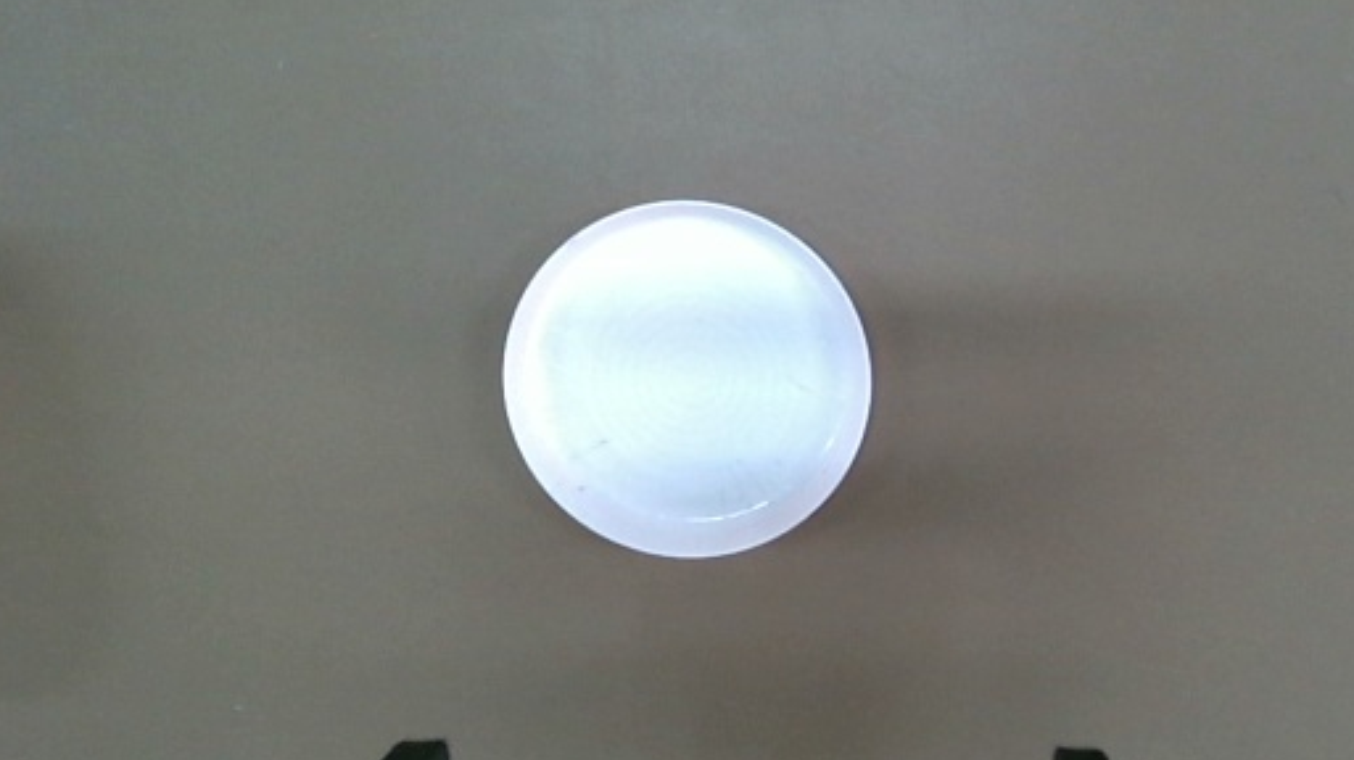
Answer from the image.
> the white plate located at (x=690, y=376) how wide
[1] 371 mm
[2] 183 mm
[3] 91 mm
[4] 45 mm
2
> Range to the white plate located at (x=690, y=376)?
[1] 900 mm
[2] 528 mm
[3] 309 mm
2
